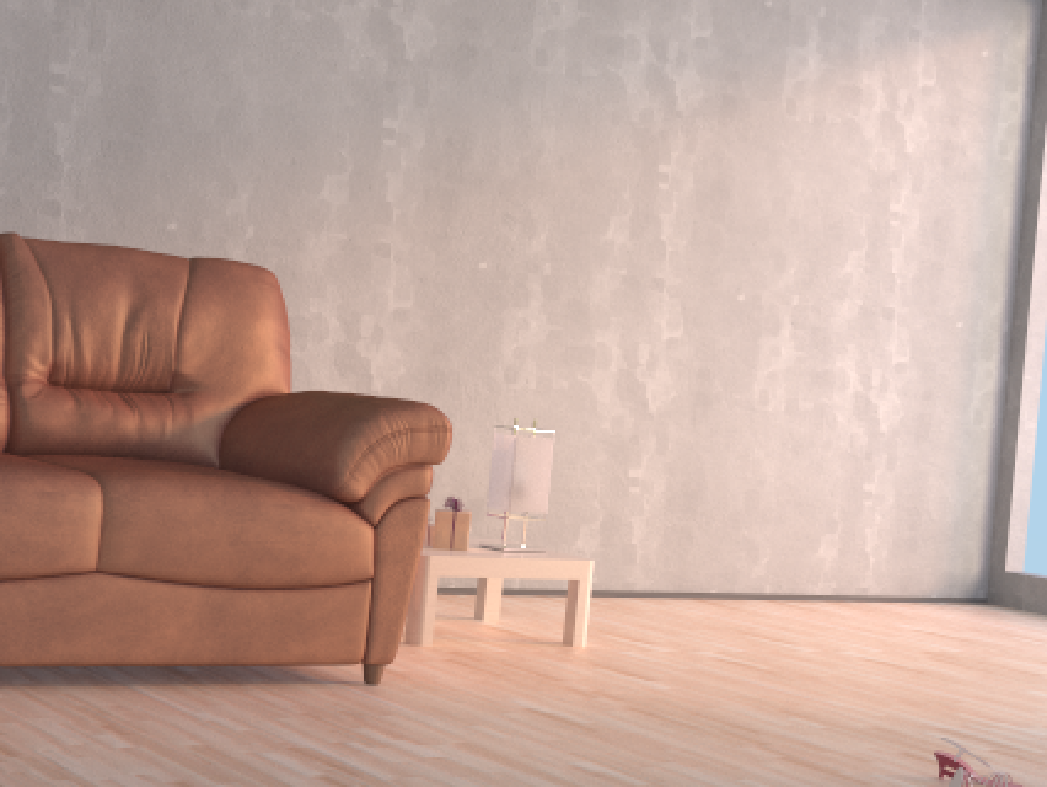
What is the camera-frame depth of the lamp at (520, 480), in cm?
616.4
